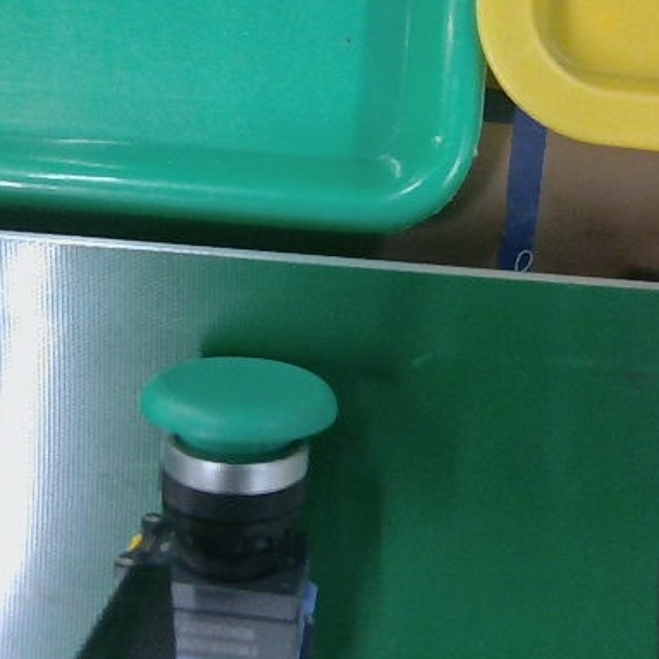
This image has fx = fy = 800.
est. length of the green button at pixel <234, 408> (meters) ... 0.04
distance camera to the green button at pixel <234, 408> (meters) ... 0.15
